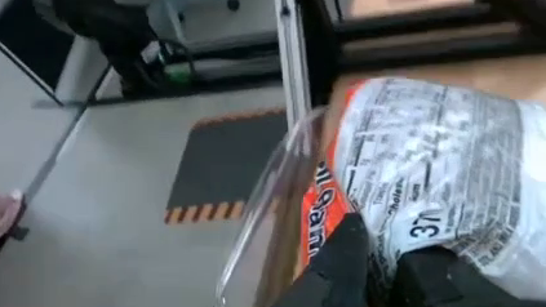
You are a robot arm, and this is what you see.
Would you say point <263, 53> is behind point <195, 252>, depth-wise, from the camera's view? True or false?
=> false
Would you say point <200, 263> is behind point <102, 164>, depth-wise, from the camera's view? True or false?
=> false
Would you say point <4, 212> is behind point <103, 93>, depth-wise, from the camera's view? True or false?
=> false
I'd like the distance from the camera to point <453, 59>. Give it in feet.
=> ~1.3 feet
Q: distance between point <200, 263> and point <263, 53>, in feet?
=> ~3.4 feet
